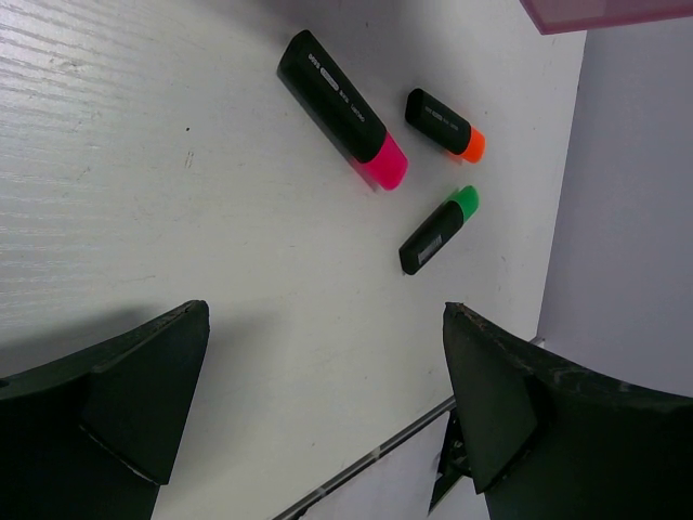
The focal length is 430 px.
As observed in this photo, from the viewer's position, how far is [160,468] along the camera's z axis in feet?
0.367

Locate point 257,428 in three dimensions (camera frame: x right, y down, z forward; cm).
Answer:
(-4.4, 8.8, 22.8)

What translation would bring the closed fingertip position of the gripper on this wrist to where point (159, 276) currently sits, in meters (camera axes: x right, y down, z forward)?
(-0.066, -0.012, 0.020)

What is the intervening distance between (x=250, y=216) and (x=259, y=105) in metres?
0.050

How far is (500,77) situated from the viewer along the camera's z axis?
40.4 centimetres

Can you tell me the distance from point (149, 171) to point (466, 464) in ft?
1.555

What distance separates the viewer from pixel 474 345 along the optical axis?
11.4 cm

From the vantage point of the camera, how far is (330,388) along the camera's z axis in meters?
0.275

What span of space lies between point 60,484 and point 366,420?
26.6 cm

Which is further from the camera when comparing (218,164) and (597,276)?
(597,276)

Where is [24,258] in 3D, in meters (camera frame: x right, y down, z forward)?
(-0.099, -0.002, 0.133)

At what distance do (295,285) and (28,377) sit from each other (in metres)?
0.155

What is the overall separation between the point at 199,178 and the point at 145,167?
0.076ft

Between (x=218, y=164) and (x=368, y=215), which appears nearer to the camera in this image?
(x=218, y=164)

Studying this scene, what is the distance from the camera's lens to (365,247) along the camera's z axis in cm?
27.7

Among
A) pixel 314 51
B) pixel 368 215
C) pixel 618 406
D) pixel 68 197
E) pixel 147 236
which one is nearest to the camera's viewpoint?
pixel 618 406

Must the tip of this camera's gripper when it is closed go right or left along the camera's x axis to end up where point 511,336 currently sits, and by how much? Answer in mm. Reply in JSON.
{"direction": "right", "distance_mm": 48}

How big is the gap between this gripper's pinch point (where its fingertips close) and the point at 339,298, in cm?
11.5

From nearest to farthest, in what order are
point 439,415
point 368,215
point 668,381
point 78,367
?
1. point 78,367
2. point 368,215
3. point 439,415
4. point 668,381

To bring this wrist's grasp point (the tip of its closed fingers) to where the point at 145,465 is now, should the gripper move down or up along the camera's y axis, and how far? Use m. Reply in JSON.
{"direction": "down", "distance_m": 0.032}

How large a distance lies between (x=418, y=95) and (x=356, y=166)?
7.3cm

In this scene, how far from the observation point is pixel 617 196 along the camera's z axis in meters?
0.655

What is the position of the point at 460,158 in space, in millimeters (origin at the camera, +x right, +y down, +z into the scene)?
(105, -90, 364)

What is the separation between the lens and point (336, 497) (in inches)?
11.70

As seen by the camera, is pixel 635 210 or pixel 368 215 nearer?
pixel 368 215

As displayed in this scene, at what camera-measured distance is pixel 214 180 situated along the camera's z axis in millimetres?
181

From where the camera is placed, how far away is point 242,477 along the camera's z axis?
22.6 cm
